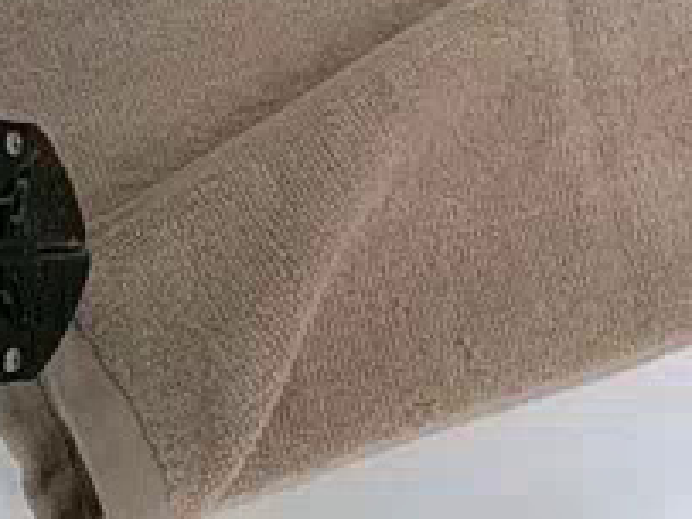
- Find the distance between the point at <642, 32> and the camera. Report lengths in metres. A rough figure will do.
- About 0.26 metres.
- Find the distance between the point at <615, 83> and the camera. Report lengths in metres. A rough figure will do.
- About 0.26 metres.
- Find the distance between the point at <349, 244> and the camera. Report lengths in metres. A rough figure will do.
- About 0.24 metres.
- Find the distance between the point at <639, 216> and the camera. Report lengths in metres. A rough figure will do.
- About 0.26 metres.
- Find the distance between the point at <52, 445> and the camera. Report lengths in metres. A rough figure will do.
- About 0.21 metres.
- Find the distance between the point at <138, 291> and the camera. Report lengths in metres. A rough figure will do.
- About 0.23 metres.
